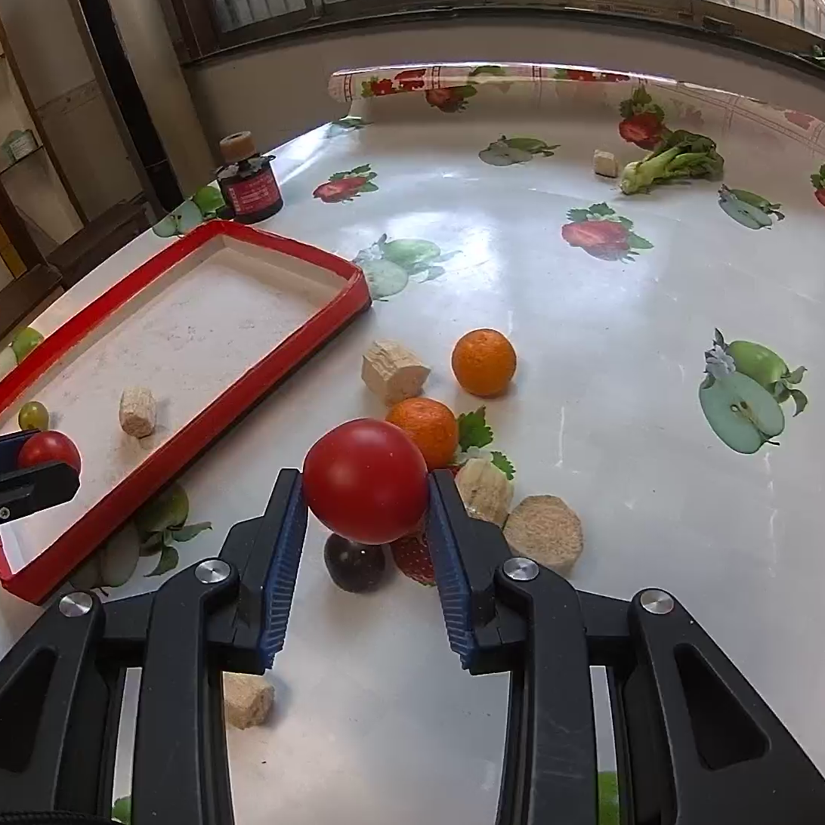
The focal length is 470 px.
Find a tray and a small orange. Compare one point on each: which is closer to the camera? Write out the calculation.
Tray: at (230, 308), depth ≈ 34.9 cm
Small orange: at (482, 359), depth ≈ 23.0 cm
Comparison: 23.0 < 34.9
Answer: small orange
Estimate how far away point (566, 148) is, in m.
0.452
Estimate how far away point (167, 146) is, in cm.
172.8
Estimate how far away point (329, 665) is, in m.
0.164
